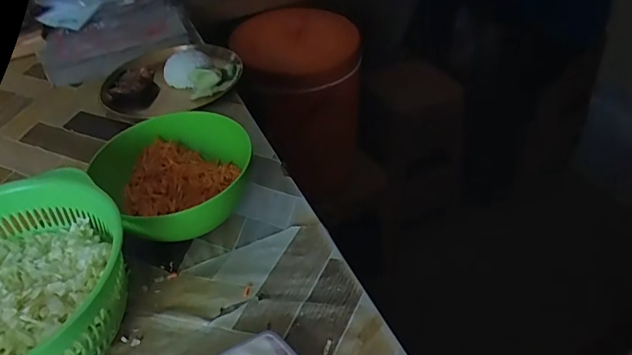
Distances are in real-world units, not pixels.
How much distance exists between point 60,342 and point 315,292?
0.233m

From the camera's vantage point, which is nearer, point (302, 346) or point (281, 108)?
point (302, 346)

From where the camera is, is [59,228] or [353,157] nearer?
[59,228]

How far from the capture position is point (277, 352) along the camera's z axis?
398 mm

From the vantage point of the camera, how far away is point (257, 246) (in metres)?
0.511

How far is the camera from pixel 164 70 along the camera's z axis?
782 mm

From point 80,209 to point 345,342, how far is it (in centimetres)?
29.7

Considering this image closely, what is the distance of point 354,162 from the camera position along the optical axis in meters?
1.405

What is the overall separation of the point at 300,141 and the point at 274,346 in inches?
38.10

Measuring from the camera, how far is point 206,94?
2.407ft

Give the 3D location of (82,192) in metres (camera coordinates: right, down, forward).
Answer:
(-0.228, 0.015, 0.427)

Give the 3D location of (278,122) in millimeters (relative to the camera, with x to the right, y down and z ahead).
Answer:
(-107, -160, 1261)

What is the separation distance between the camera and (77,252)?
0.414 metres

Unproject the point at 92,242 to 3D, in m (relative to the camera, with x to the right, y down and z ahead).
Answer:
(-0.216, 0.063, 0.424)

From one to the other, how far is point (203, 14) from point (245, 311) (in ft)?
3.465

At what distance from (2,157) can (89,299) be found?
1.469 ft

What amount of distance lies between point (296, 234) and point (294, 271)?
4.9 cm

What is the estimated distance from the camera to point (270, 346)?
40.3 cm

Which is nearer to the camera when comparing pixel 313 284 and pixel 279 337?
pixel 279 337

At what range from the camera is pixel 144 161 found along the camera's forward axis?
55.3 cm

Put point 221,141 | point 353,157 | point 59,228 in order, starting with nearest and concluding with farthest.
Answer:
point 59,228 < point 221,141 < point 353,157

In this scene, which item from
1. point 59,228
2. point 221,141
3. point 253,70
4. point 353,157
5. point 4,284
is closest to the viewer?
point 4,284

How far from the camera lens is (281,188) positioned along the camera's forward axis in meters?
0.578
